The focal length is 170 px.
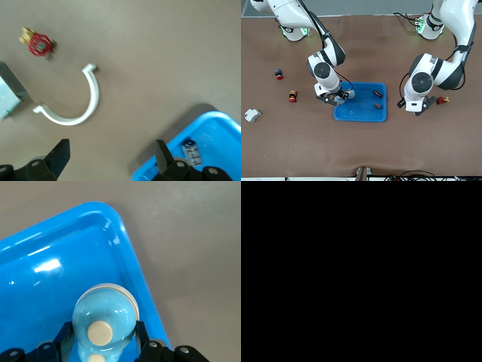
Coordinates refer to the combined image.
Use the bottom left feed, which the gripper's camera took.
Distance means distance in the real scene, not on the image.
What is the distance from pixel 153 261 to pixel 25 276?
7.46 inches

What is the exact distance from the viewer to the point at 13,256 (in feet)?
0.74

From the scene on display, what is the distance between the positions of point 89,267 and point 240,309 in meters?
0.22

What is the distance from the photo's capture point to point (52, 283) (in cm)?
24.1

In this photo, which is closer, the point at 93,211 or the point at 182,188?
the point at 93,211

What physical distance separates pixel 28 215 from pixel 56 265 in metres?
0.08

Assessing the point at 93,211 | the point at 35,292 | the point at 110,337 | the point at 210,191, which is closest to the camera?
the point at 110,337

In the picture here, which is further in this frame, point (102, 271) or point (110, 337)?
point (102, 271)

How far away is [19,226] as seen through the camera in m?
0.23

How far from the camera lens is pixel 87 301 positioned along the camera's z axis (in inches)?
5.49

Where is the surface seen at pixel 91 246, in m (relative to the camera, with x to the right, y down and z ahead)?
(-0.040, -0.036, 0.231)

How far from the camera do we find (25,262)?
0.24 meters

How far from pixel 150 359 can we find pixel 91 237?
0.17 metres

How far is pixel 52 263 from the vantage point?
0.24 m

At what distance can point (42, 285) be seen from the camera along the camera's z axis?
242mm

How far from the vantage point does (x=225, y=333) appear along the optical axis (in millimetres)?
249

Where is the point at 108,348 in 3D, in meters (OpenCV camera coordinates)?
(-0.010, 0.062, 0.133)
